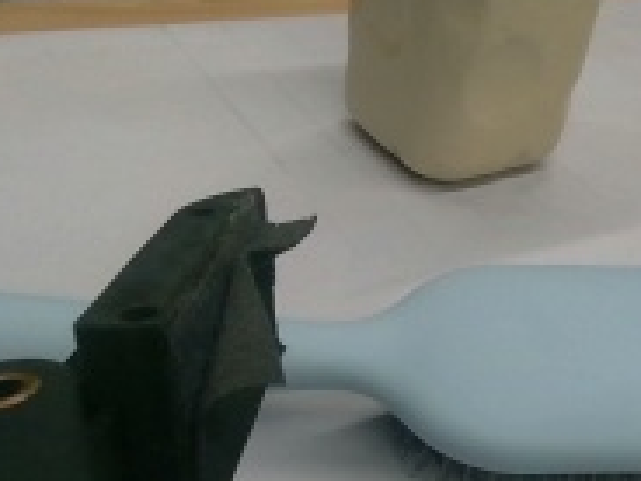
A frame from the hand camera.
Which is the closer of the two, the brush located at (524, 364) or the point at (92, 249)? the brush located at (524, 364)
Which one is more distant from the lens: the point at (158, 371) or the point at (517, 179)? the point at (517, 179)
Please report the distance between the lens and the point at (447, 465). (Unit: inches) ~7.9 inches
quick q: the point at (353, 210) under 20 inches from the cam? yes
At what distance from the camera does the point at (158, 395) appear? (Unit: inches) ~3.2 inches
